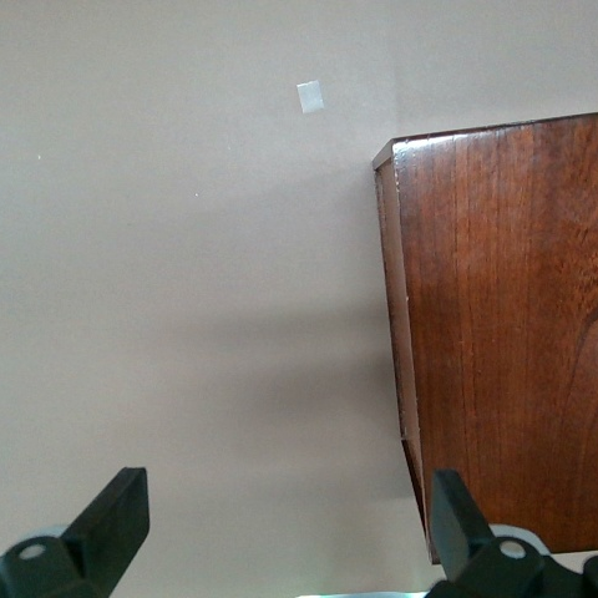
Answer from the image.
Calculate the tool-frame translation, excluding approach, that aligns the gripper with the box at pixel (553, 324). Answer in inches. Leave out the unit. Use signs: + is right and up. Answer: [7.2, 1.2]
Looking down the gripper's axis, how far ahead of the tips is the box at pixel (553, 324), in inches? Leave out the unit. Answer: 7.7
